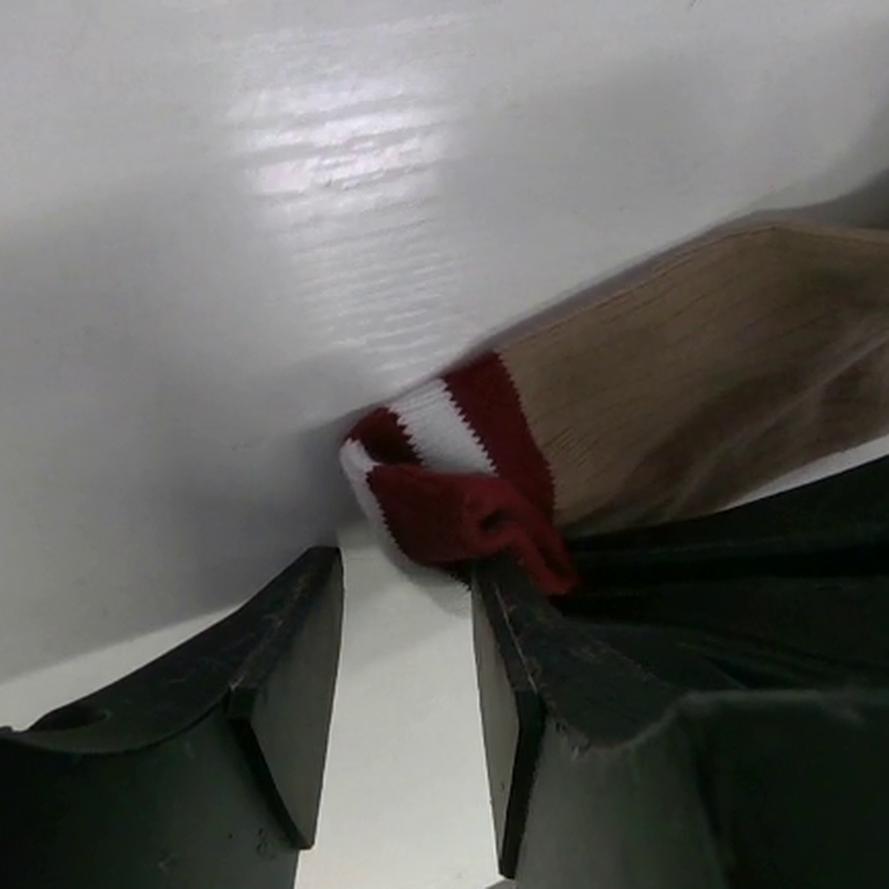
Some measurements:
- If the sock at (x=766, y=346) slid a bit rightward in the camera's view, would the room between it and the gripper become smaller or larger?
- Larger.
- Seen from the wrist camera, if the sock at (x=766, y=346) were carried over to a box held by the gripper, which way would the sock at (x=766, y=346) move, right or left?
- Left.
